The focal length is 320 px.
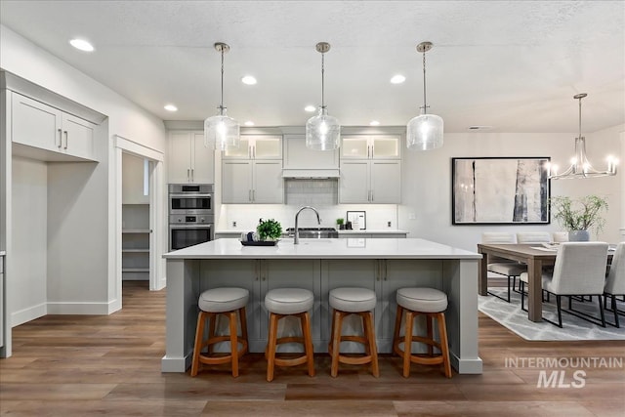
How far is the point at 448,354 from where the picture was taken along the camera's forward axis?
2355 millimetres

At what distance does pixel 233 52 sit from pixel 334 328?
2.46m

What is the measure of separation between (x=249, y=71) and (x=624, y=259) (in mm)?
4254

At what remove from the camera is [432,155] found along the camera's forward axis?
5.68 metres

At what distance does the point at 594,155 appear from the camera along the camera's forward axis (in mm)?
5555

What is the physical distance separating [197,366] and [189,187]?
3339 millimetres

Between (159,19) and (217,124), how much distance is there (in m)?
0.83

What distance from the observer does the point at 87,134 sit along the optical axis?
142 inches

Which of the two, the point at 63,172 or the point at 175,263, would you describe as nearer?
the point at 175,263

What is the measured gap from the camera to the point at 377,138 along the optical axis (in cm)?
534

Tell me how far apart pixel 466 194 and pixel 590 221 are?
199 cm

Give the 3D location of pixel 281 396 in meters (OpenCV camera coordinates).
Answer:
(-0.20, 1.19, 2.06)

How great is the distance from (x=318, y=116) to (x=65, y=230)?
3.18 metres

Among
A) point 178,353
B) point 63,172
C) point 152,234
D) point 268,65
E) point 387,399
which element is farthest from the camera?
point 152,234

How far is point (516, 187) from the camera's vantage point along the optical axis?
561 cm

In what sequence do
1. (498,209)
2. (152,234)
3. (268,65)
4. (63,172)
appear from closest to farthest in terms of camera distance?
(268,65) → (63,172) → (152,234) → (498,209)

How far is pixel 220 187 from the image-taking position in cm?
528

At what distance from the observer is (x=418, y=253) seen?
91.0 inches

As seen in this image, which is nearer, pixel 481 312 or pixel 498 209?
pixel 481 312

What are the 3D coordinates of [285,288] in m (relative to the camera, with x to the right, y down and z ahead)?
(-0.21, 0.61, 2.49)

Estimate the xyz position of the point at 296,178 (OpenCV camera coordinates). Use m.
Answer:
(-0.27, -0.50, 5.35)

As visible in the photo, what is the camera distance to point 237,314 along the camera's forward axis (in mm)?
2602

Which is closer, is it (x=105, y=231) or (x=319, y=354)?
(x=319, y=354)
